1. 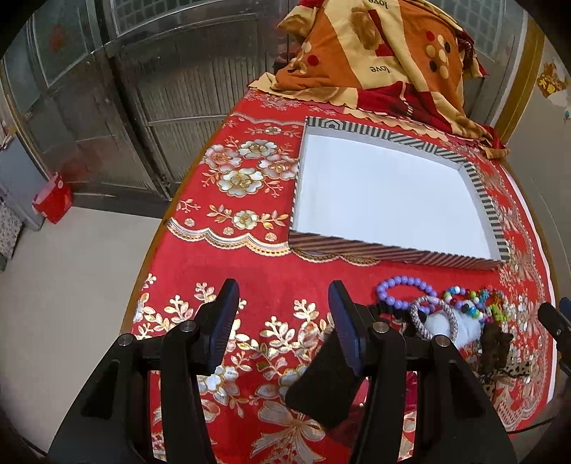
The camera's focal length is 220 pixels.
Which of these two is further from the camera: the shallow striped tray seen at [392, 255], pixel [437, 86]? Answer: pixel [437, 86]
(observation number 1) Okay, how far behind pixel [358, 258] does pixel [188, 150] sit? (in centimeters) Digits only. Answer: 77.1
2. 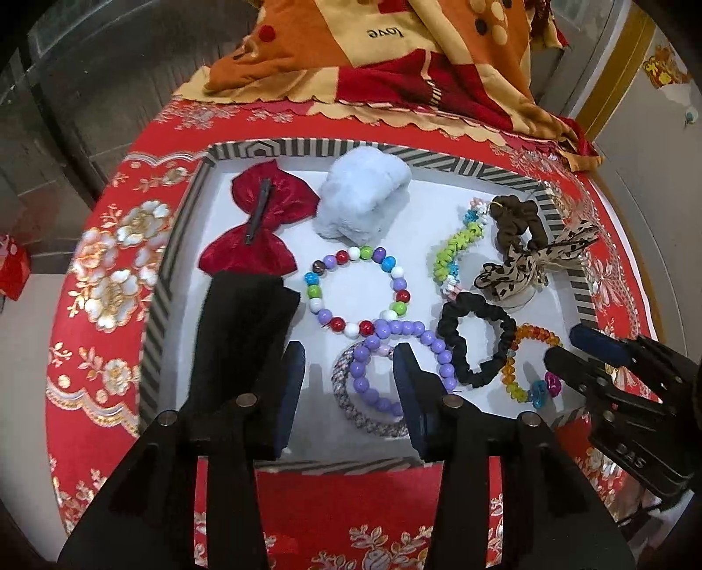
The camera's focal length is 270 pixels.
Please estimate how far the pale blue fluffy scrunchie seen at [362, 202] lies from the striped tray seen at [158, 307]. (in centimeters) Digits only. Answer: 14.4
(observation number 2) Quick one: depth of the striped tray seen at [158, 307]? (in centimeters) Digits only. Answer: 13.5
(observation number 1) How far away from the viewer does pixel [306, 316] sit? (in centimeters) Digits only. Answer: 20.1
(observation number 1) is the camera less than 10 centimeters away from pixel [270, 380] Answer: no
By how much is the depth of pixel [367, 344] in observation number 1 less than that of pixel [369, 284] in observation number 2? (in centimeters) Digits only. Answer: 11.7
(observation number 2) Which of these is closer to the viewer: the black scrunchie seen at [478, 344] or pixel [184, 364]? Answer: pixel [184, 364]
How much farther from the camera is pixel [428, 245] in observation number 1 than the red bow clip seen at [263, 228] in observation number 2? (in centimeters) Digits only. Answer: 5.9
